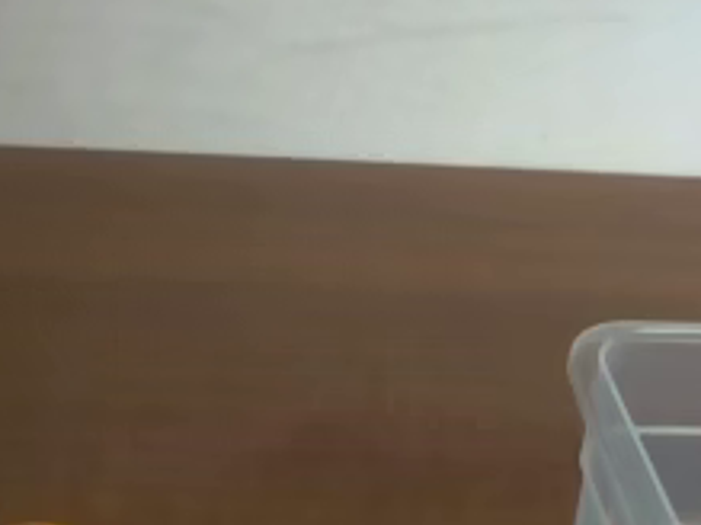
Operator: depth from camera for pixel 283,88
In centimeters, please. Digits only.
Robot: 61.5
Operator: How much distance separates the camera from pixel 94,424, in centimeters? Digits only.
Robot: 39.1
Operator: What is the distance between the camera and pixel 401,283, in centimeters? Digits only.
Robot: 50.4
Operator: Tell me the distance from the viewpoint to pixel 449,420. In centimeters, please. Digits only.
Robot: 41.0
